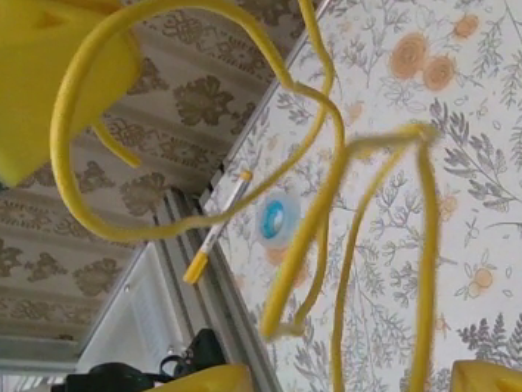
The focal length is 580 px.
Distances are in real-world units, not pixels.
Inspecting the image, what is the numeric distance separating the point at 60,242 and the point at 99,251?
50 millimetres

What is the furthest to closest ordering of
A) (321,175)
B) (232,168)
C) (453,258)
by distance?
(232,168) → (321,175) → (453,258)

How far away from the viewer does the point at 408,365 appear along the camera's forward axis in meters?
0.38

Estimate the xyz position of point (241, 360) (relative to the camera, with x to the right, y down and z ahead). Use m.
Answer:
(-0.016, 0.146, 0.527)

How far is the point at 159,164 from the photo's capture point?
2.382ft

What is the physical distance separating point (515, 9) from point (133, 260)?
569 mm

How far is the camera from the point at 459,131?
388mm

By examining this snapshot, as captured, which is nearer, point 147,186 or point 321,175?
point 321,175

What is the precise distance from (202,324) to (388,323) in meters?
0.25

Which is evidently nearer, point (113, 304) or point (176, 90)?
point (176, 90)

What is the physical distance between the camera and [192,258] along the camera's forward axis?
65.2 cm

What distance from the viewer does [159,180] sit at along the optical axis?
740mm

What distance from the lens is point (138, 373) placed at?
1.546ft

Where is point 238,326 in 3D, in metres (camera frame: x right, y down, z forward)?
(-0.020, 0.121, 0.552)

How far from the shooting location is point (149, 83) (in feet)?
2.16

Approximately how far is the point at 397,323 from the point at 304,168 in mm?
182

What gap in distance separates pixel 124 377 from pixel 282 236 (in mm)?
170

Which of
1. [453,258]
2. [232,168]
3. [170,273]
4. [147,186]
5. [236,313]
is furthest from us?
[147,186]

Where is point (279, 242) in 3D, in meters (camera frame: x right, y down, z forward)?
(0.018, 0.042, 0.528)

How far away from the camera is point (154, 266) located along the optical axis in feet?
2.38

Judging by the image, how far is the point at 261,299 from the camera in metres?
0.53

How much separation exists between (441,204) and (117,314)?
20.33 inches

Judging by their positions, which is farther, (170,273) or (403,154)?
(170,273)
